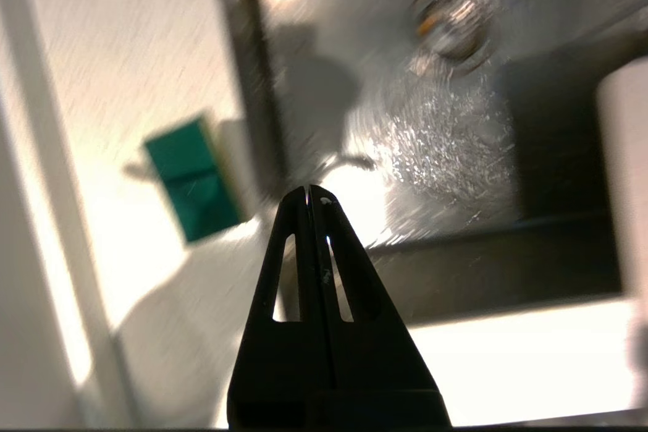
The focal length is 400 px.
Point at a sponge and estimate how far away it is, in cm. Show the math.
Position in the image: (180, 151)
Edge pixels: (172, 130), (217, 231)
Apparent size = sqrt((217 - 172)^2 + (231 - 130)^2) = 111 px
Physical size: about 9.2 cm
Depth = focal length * physical size / apparent size = 400 * 9.2 / 111 = 33.2 cm
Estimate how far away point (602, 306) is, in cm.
34.9
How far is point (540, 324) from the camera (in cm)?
35.4
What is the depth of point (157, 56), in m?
0.346
